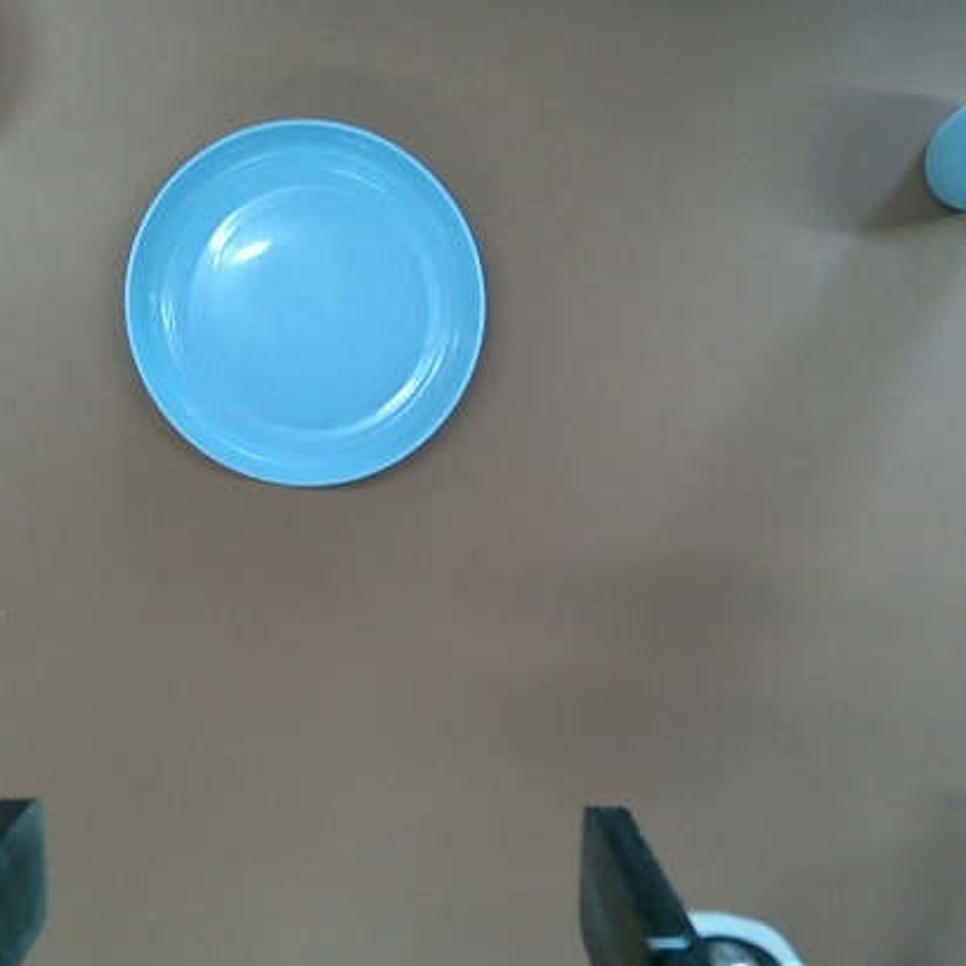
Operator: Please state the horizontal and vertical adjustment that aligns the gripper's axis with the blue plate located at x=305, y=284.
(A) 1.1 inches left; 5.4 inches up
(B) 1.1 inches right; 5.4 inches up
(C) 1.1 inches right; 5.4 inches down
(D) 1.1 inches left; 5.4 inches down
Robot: (A) 1.1 inches left; 5.4 inches up
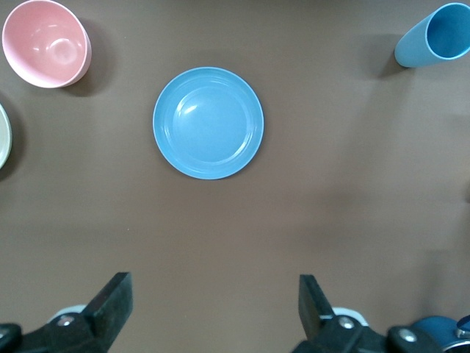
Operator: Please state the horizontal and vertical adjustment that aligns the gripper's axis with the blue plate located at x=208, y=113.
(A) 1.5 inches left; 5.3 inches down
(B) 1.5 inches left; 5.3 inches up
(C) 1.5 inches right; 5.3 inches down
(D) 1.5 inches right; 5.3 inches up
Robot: (B) 1.5 inches left; 5.3 inches up
